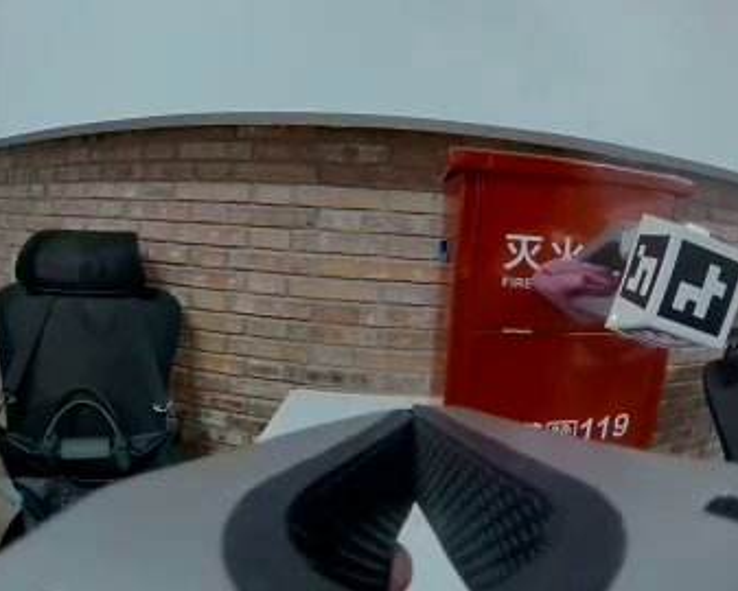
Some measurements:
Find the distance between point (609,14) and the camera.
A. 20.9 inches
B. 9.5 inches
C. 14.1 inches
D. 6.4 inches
A. 20.9 inches
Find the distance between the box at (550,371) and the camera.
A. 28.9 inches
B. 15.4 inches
B. 15.4 inches
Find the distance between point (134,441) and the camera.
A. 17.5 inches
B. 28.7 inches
B. 28.7 inches
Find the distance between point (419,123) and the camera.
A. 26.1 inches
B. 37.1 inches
A. 26.1 inches
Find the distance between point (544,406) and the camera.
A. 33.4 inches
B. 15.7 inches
B. 15.7 inches
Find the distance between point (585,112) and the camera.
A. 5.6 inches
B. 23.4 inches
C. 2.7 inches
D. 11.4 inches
B. 23.4 inches
